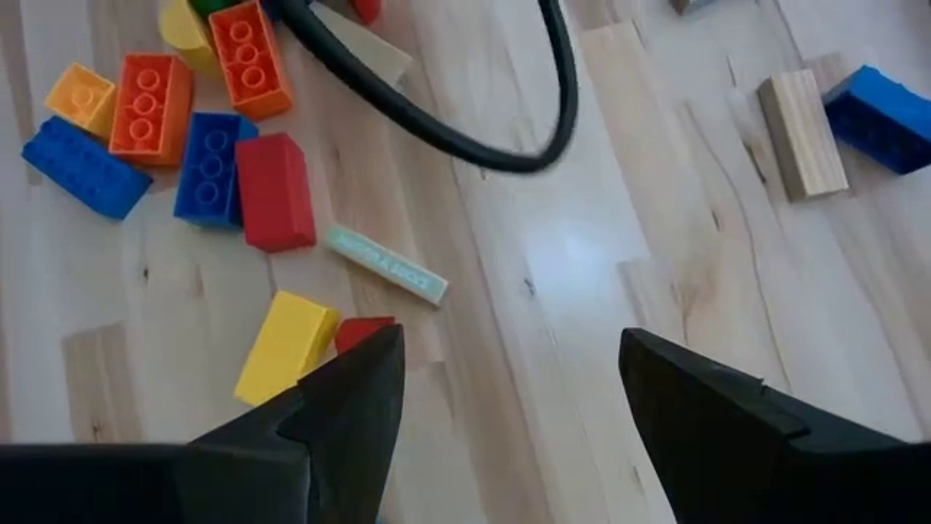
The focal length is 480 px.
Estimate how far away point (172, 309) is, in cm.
28.1
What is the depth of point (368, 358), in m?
0.085
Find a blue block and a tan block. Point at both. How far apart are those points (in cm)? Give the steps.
Blue block: pixel (880, 118), depth ≈ 25.6 cm
Tan block: pixel (800, 131), depth ≈ 27.0 cm
Difference across the image ≈ 3.4 cm
Depth difference = 27.0 − 25.6 = 1.4 cm
Total distance = √(difference across the image² + depth difference²) = √(3.4² + 1.4²) = 3.7 cm
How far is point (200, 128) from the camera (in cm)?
27.6
